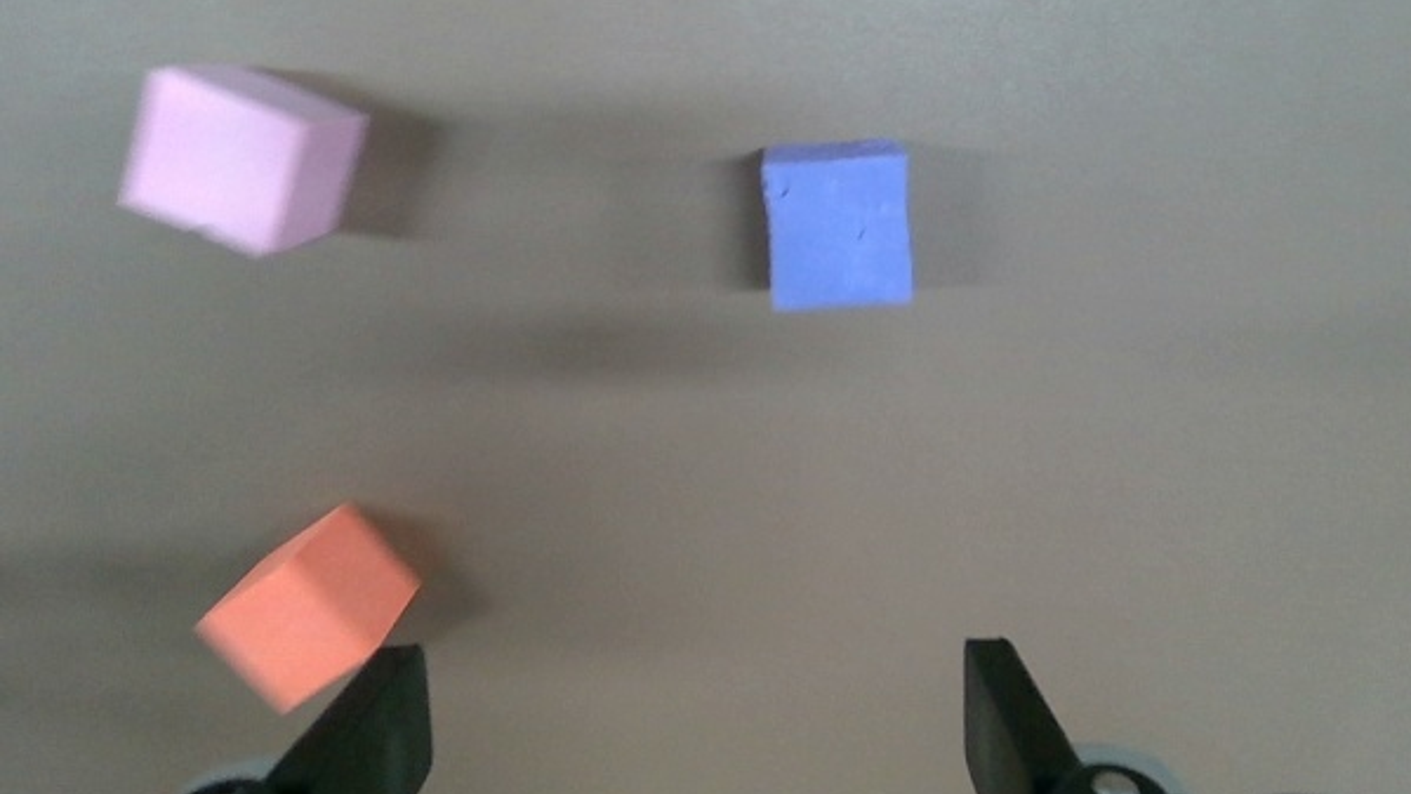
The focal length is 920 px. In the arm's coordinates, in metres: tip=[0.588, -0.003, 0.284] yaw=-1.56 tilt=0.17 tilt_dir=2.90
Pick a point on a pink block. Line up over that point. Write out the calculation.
Pink block: at (243, 159)
Spot straight below the gripper: (756, 281)
Gap right in the image ≈ -0.207 m
Gap up in the image ≈ 0.066 m
Image right, in the arm's axes = (cos(yaw), sin(yaw)) = (cos(-1.56), sin(-1.56)) = (0.011, -1.000)
Image up, in the arm's axes = (-sin(yaw), cos(yaw)) = (1.000, 0.011)
Move = gap right · image right + gap up · image up = -0.207 · (0.011, -1.000) + 0.066 · (1.000, 0.011) = (0.064, 0.208) m
New position = tip + move = (0.588, -0.003) + (0.064, 0.208) = (0.652, 0.205) m
Length of the move = √(0.064² + 0.208²) = 0.218 m
Lined up to begin with (within 0.02 m)? 0.218 ≥ 0.02, so no
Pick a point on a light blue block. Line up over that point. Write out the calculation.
Light blue block: at (835, 199)
Spot straight below the gripper: (756, 281)
Gap right in the image ≈ 0.035 m
Gap up in the image ≈ 0.048 m
Image right, in the arm's axes = (cos(yaw), sin(yaw)) = (cos(-1.56), sin(-1.56)) = (0.011, -1.000)
Image up, in the arm's axes = (-sin(yaw), cos(yaw)) = (1.000, 0.011)
Move = gap right · image right + gap up · image up = 0.035 · (0.011, -1.000) + 0.048 · (1.000, 0.011) = (0.048, -0.034) m
New position = tip + move = (0.588, -0.003) + (0.048, -0.034) = (0.636, -0.037) m
Length of the move = √(0.048² + (-0.034)²) = 0.059 m
Lined up to begin with (within 0.02 m)? 0.059 ≥ 0.02, so no
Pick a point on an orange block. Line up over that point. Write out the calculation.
Orange block: at (300, 623)
Spot straight below the gripper: (756, 281)
Gap right in the image ≈ -0.219 m
Gap up in the image ≈ -0.154 m
Image right, in the arm's axes = (cos(yaw), sin(yaw)) = (cos(-1.56), sin(-1.56)) = (0.011, -1.000)
Image up, in the arm's axes = (-sin(yaw), cos(yaw)) = (1.000, 0.011)
Move = gap right · image right + gap up · image up = -0.219 · (0.011, -1.000) + (-0.154) · (1.000, 0.011) = (-0.156, 0.217) m
New position = tip + move = (0.588, -0.003) + (-0.156, 0.217) = (0.432, 0.214) m
Length of the move = √((-0.156)² + 0.217²) = 0.267 m
Lined up to begin with (within 0.02 m)? 0.267 ≥ 0.02, so no
